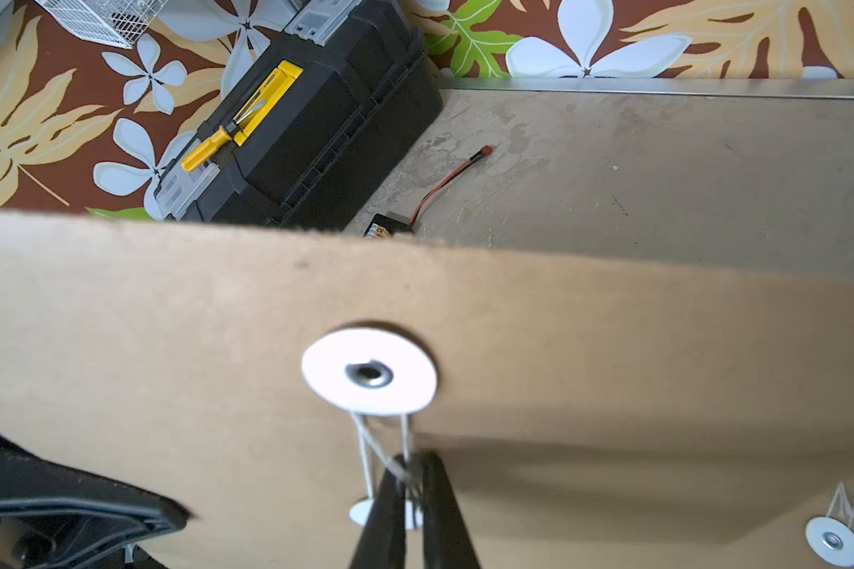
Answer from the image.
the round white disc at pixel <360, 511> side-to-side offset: Left by 1.1 centimetres.
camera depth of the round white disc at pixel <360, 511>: 7.4 centimetres.
